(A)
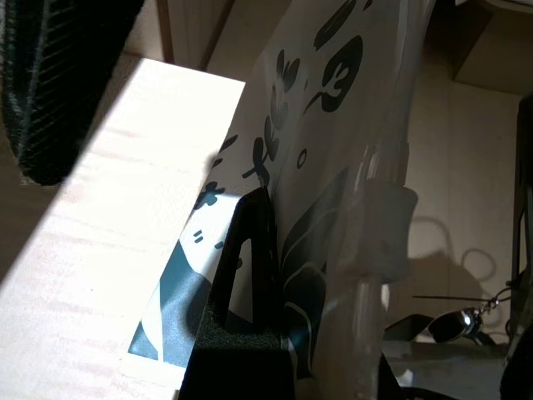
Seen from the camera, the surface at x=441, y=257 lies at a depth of 116 cm.
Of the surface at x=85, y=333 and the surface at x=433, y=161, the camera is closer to the surface at x=85, y=333.
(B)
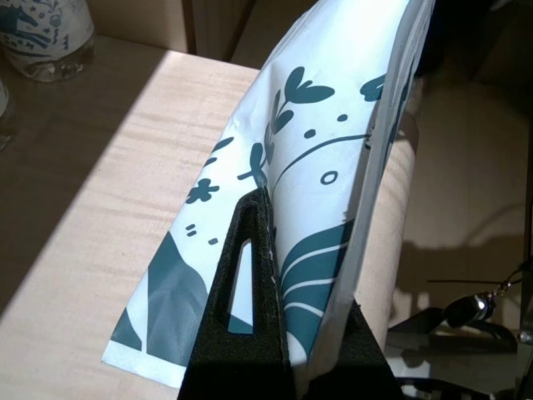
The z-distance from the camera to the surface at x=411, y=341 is 77 cm.
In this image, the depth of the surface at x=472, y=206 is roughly 124 cm.
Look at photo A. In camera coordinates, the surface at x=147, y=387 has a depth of 20 cm.
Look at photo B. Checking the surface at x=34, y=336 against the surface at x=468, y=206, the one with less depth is the surface at x=34, y=336.
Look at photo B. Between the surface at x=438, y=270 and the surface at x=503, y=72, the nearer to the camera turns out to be the surface at x=438, y=270.
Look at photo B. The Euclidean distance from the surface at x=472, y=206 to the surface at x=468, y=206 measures 1 cm.
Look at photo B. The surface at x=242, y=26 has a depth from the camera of 161 cm.
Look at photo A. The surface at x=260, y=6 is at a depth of 167 cm.
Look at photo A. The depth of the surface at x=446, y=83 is 152 cm.
